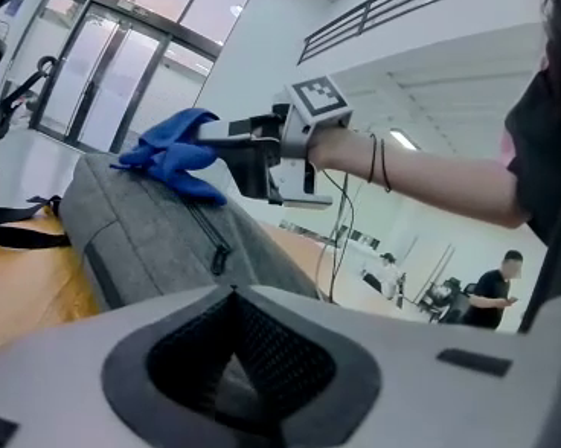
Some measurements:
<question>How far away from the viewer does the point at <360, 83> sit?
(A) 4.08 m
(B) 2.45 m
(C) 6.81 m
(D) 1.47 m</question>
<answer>(B)</answer>
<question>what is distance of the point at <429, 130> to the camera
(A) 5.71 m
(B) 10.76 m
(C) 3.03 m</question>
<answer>(C)</answer>
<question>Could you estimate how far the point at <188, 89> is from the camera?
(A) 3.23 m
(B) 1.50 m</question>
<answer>(A)</answer>
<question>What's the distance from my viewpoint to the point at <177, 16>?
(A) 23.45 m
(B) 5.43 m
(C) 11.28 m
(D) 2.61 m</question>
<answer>(D)</answer>
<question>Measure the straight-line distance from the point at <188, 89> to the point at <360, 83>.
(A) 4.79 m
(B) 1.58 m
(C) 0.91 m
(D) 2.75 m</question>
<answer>(D)</answer>
